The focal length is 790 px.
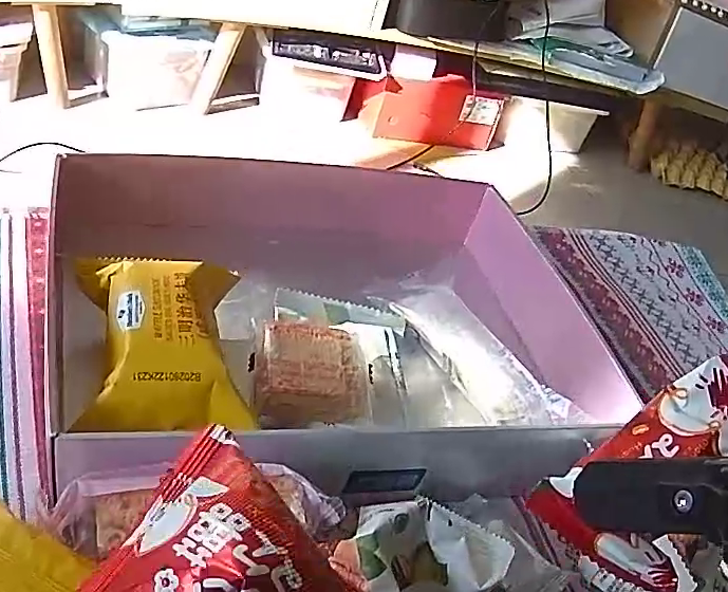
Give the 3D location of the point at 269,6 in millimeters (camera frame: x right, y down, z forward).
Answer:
(-131, -440, 1128)

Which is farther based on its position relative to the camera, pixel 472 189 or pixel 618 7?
pixel 618 7

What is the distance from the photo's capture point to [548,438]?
31.0 centimetres

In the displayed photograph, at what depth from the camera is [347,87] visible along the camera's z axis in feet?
4.233

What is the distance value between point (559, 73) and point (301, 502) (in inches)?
47.60

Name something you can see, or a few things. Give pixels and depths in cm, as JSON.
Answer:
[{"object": "red snack packet", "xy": [239, 576], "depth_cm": 12.3}]

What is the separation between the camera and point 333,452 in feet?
0.908

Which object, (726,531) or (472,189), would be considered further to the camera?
(472,189)

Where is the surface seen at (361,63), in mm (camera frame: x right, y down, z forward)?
(2, -379, 1245)

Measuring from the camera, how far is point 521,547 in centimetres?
28.5

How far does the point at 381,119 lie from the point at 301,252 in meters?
0.916

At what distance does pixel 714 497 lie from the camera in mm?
130

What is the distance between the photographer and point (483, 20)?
1.208m

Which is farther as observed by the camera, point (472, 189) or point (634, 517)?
point (472, 189)

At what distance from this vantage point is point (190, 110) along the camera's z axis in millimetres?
1238

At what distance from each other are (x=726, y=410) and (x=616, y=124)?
1.552 meters

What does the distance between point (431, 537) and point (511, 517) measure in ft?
0.286

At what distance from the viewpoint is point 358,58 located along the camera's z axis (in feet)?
4.075
